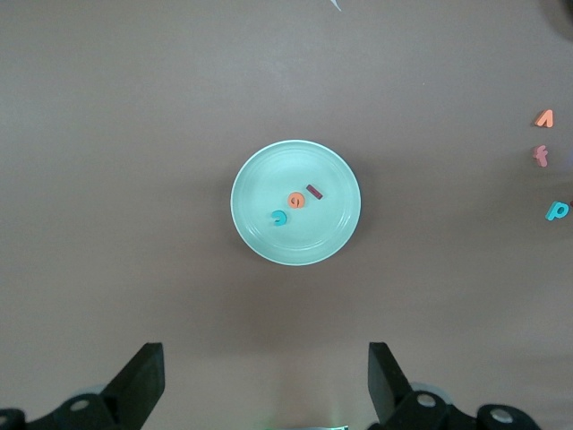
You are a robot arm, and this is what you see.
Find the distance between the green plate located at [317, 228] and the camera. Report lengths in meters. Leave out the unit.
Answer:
0.558
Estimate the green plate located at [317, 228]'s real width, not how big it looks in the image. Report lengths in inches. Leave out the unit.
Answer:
7.7
